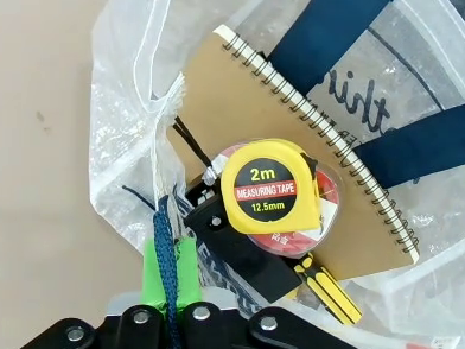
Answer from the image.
- If the picture loses rows of pixels from its top, does the brown spiral notebook outlast the yellow tape measure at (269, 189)? Answer in JSON.
- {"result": "no"}
- Printing this photo line by line beginning at the top, would the brown spiral notebook start printing earlier than the yellow tape measure? Answer in JSON.
- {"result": "yes"}
